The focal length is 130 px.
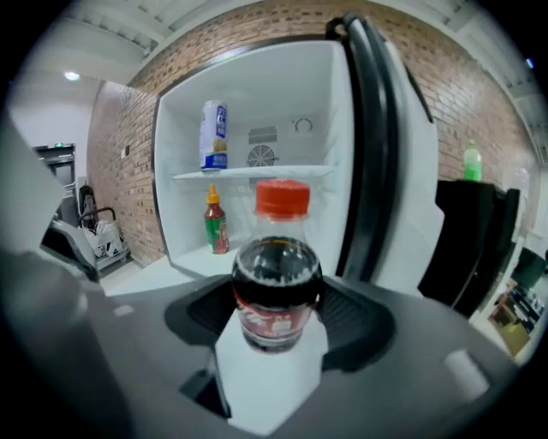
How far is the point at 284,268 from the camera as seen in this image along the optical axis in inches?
2.53

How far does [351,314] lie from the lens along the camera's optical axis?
4.8cm

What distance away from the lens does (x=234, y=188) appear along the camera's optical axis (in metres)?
0.415

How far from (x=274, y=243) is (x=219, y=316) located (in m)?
0.058

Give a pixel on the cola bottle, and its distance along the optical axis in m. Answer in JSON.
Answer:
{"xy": [276, 286], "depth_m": 0.061}

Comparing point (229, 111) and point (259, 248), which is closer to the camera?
point (259, 248)

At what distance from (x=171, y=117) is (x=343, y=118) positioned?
374 mm

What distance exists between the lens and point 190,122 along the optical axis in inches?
10.88

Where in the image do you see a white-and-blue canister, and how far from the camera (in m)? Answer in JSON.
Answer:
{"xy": [213, 135], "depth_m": 0.197}

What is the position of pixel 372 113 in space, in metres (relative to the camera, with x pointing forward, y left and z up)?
(0.093, -0.099, 0.103)

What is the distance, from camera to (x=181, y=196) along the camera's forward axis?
0.297 meters

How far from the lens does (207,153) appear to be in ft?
0.669

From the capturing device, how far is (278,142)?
0.343 metres

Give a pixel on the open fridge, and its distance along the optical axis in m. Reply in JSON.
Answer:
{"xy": [283, 104], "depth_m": 0.270}

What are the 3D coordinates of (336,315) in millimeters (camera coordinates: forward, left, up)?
(59, -34, -58)

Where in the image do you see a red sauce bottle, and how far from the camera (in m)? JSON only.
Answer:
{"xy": [217, 223], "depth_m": 0.299}

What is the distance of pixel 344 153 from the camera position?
140mm

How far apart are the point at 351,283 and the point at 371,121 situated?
0.493ft

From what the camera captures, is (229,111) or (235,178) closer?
(229,111)

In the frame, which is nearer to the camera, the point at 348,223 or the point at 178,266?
the point at 348,223

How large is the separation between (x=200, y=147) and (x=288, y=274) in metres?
0.260
